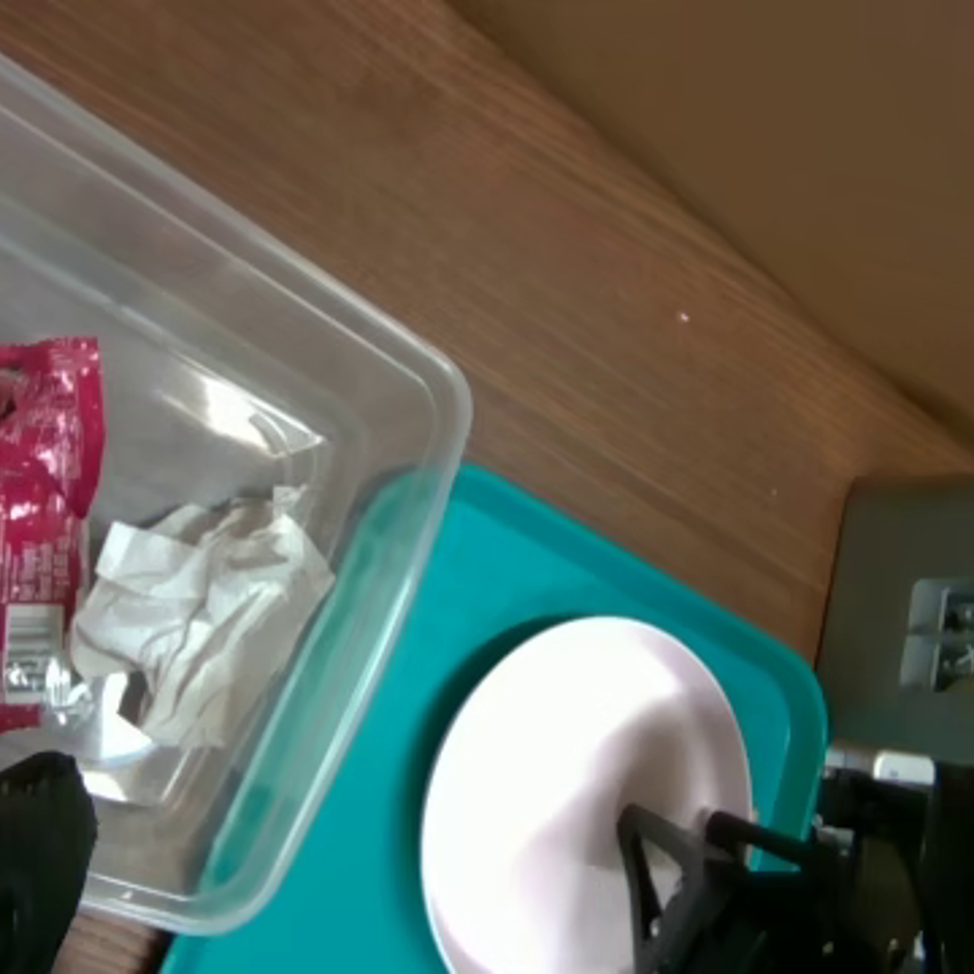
Does the white plate near (x=596, y=726) lie left or right of the jaws? Tell me briefly.
=> Confirmed: right.
What is the forward (approach-axis) distance from the jaw tips to the white plate near (x=596, y=726) in cm? Round it. Answer in a sentence.
=> The white plate near (x=596, y=726) is 26 cm ahead.
